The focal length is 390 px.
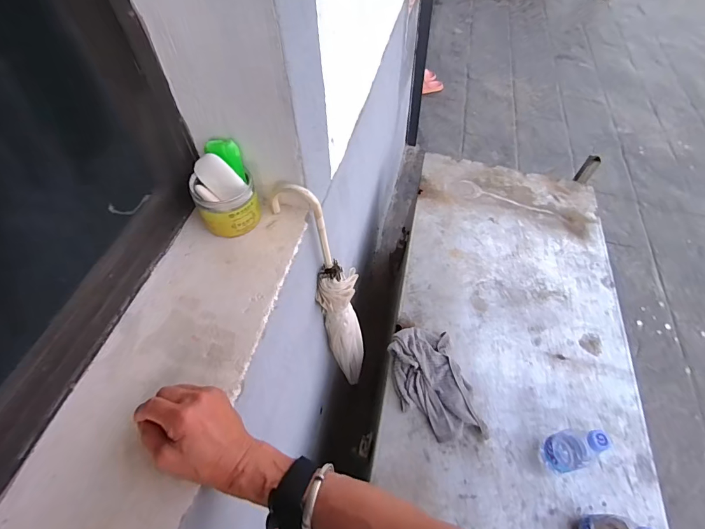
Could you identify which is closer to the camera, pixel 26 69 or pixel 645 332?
pixel 26 69

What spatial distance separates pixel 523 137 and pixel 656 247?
0.95 metres

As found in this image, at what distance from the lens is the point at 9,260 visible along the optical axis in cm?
36.4

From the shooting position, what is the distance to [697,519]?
4.222 feet

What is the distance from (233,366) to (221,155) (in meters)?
0.28

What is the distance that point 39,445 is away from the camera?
42.0 cm

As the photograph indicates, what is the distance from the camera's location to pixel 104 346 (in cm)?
47.5

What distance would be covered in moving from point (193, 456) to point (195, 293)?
0.685 feet

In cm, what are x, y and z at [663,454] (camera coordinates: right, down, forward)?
(108.9, 66.4, 136.6)

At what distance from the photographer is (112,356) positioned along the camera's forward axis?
467mm

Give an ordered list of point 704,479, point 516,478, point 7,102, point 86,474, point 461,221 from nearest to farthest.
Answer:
1. point 7,102
2. point 86,474
3. point 516,478
4. point 461,221
5. point 704,479

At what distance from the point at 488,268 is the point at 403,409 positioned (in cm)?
44.9

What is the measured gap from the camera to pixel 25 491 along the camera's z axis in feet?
1.30

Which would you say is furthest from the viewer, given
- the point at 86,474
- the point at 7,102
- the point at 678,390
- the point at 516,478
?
the point at 678,390

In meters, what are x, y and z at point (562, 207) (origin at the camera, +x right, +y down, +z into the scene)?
(0.666, -0.182, 1.211)

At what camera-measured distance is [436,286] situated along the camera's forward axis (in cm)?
100.0

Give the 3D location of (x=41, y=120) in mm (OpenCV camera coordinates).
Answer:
(-291, -135, 367)

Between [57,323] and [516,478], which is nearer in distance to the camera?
[57,323]

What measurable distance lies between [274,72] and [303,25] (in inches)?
2.66

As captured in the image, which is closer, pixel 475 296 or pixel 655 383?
pixel 475 296

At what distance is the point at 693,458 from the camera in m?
1.40

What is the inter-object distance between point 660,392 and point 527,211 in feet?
3.20

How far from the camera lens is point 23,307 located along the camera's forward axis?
0.38m
